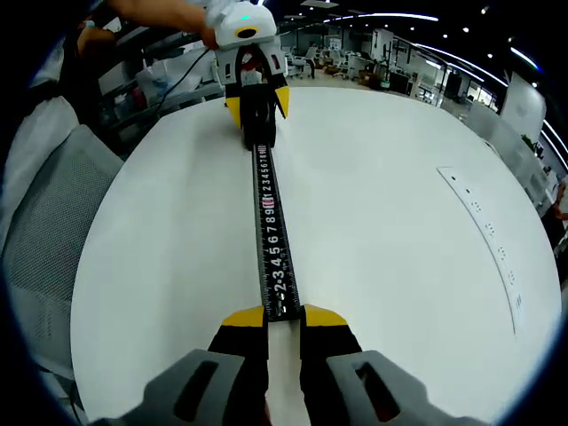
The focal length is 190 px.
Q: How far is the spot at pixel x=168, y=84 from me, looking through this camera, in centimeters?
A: I'd estimate 66.1 centimeters.
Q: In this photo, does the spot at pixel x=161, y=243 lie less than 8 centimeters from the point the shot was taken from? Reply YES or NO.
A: NO
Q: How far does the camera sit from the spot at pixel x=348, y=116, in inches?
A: Its depth is about 12.8 inches.
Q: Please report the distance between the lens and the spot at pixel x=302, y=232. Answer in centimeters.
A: 16.7 centimeters from the camera.
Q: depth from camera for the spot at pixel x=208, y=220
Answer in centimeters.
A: Around 17.8 centimeters.
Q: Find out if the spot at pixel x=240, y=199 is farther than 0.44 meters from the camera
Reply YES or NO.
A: NO
